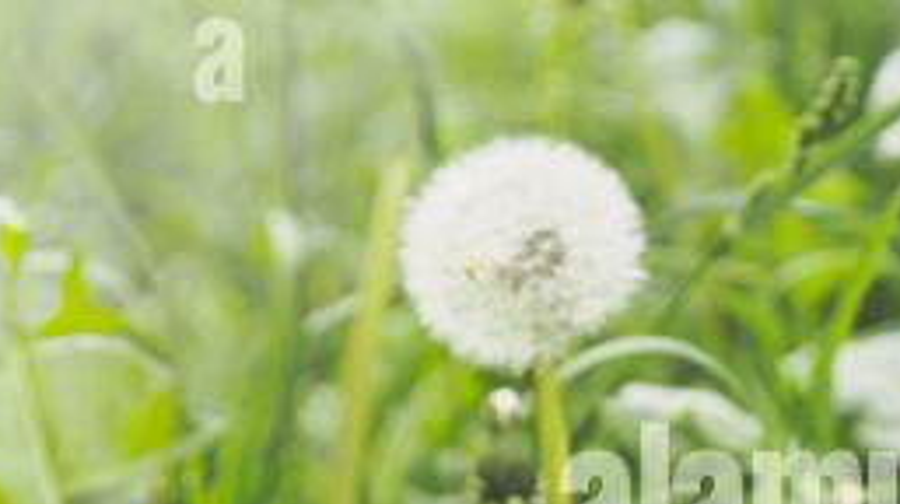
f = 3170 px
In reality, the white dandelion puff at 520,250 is 0.049 meters wide.
